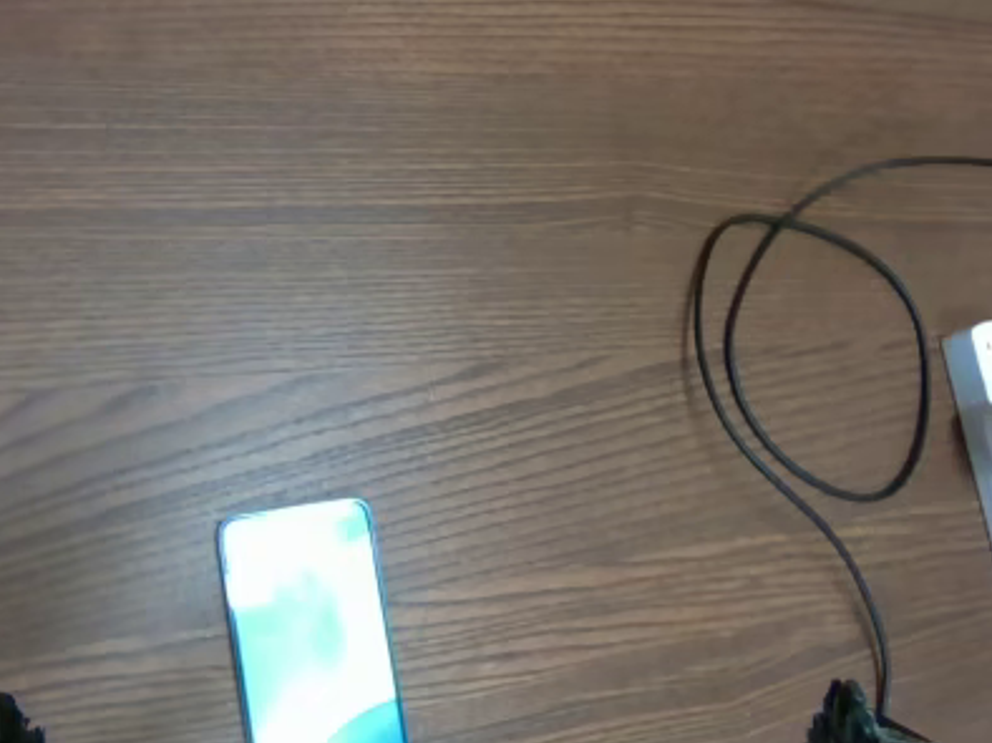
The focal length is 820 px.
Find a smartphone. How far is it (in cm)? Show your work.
Pixel: (303, 575)
Edge pixels: (241, 686), (390, 662)
Size in the image = sqrt((390 - 241)**2 + (686 - 662)**2) = 151 px
Real size ~ 7.3 cm
Distance from the camera = focal length * real size / size in the image = 820 * 7.3 / 151 = 39.6 cm
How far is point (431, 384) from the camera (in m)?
0.452
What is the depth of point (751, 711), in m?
0.488
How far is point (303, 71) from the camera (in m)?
0.457
